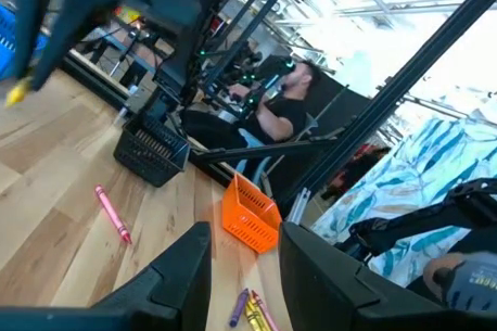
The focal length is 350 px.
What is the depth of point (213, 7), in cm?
52.8
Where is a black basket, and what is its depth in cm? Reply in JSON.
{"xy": [151, 152], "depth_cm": 52.7}
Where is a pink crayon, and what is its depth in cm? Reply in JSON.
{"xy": [100, 192], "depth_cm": 43.9}
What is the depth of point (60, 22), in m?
0.232
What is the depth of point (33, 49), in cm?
23.8
